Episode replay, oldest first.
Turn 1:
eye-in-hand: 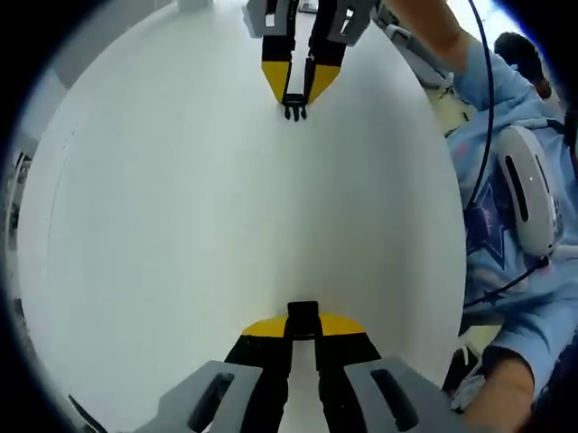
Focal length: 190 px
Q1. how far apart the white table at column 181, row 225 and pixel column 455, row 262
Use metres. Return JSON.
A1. {"estimate_m": 0.238}

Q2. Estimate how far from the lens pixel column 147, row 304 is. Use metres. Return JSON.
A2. {"estimate_m": 0.099}

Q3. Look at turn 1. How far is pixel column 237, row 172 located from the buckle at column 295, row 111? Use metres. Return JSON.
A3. {"estimate_m": 0.076}

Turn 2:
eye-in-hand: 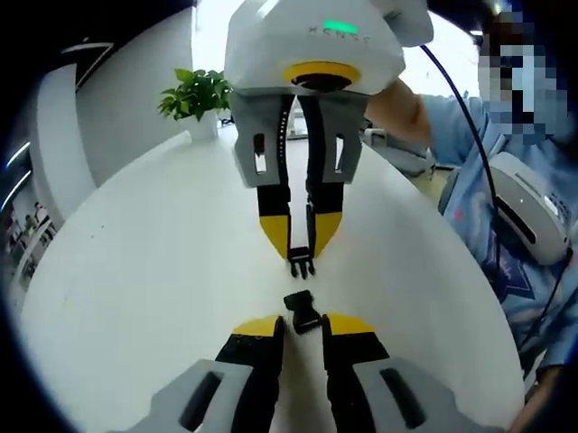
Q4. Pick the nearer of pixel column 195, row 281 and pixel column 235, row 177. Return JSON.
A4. {"estimate": "pixel column 195, row 281"}

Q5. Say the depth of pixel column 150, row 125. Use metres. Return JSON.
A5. {"estimate_m": 1.298}

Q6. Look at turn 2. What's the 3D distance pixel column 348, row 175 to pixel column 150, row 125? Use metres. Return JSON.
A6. {"estimate_m": 2.161}

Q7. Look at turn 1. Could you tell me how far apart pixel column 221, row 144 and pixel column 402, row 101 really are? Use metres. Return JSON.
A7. {"estimate_m": 0.203}

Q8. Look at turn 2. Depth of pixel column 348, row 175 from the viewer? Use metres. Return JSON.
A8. {"estimate_m": 0.121}

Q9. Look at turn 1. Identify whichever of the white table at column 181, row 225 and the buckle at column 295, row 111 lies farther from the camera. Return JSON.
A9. {"estimate": "buckle"}

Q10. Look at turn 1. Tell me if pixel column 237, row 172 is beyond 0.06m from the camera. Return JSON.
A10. {"estimate": true}

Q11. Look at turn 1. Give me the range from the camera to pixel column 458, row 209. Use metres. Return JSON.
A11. {"estimate_m": 0.148}

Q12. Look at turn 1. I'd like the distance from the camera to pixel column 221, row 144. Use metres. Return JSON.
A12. {"estimate_m": 0.128}

